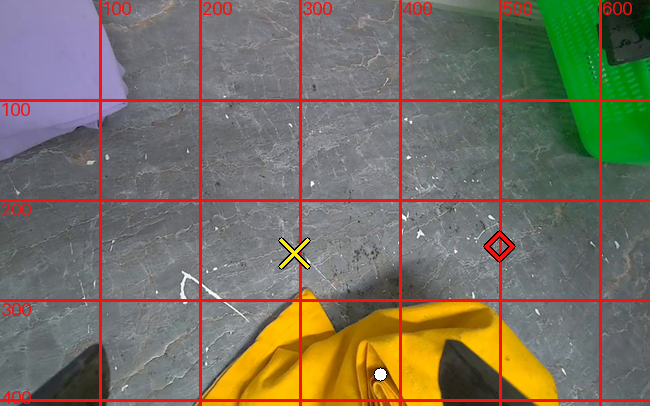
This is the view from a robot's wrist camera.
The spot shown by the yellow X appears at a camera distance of thirty-two centimetres.
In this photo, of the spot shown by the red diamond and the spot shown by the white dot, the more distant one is the spot shown by the red diamond.
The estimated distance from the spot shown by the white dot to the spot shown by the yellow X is twelve centimetres.
